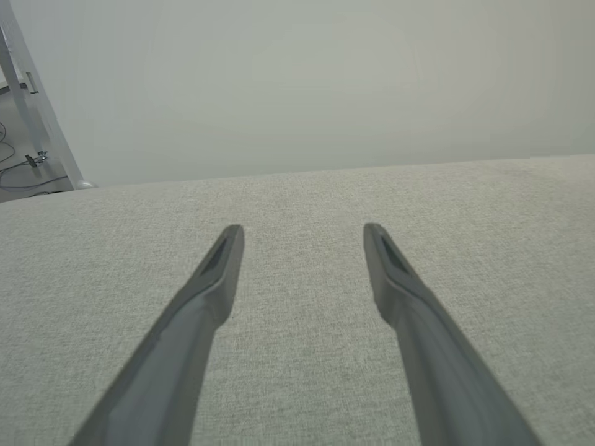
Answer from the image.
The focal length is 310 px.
Quick one: depth of the plain pale wall @ (292, 80), in centimeters?
Answer:
about 52 cm
How far away from the viewer does pixel (535, 402) sit, in centimeters?
Answer:
about 16 cm
Find the depth of pixel (8, 336). Report lengths in centimeters.
Answer:
about 19 cm
Find the depth of pixel (43, 259). Report lengths in centimeters.
Answer:
about 25 cm
Which of pixel (234, 47) and pixel (343, 121) is at the front, depth-wise?
Answer:
pixel (234, 47)
